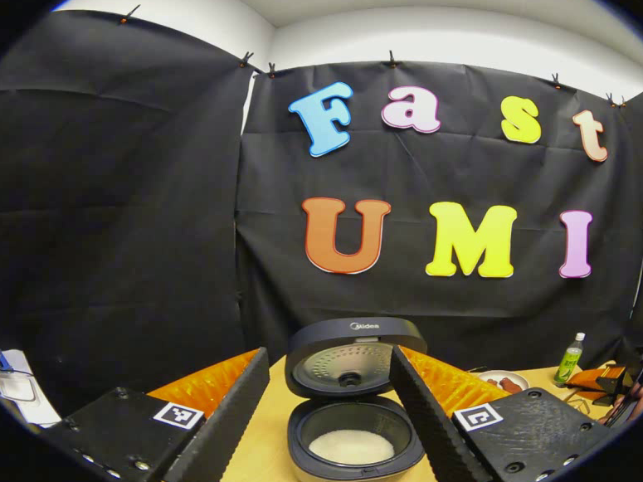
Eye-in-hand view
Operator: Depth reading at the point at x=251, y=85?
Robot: Approx. 39.7 inches.
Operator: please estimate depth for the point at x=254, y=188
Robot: Approx. 39.9 inches.
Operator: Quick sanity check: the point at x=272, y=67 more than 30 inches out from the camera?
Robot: Yes.
